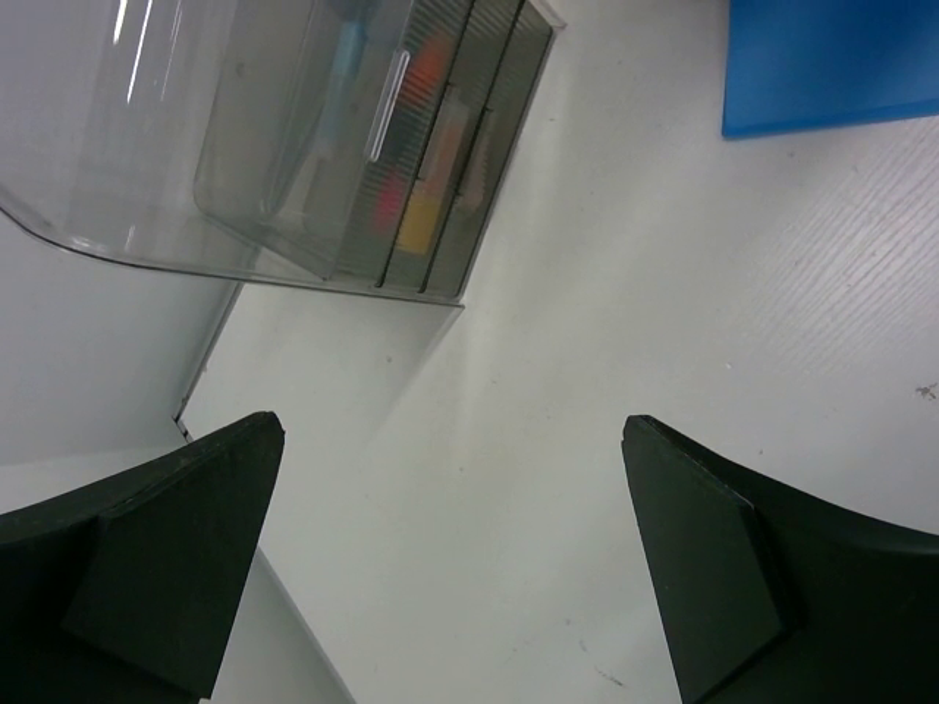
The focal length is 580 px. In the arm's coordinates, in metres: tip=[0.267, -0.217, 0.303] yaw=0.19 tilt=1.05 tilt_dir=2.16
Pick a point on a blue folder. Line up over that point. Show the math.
Blue folder: at (813, 65)
Where the gripper would land: (710, 396)
Gap right in the image ~ 0.071 m
Gap up in the image ~ 0.209 m
Image right, in the arm's axes = (cos(yaw), sin(yaw)) = (cos(0.19), sin(0.19)) = (0.982, 0.189)
Image up, in the arm's axes = (-sin(yaw), cos(yaw)) = (-0.189, 0.982)
Move = gap right * image right + gap up * image up = 0.071 * (0.982, 0.189) + 0.209 * (-0.189, 0.982) = (0.030, 0.219) m
Goal = tip + move = (0.267, -0.217) + (0.030, 0.219) = (0.297, 0.002) m
Length of the move = sqrt(0.030**2 + 0.219**2) = 0.221 m
Lined up before the move (within 0.02 m)? 0.221 >= 0.02, so no
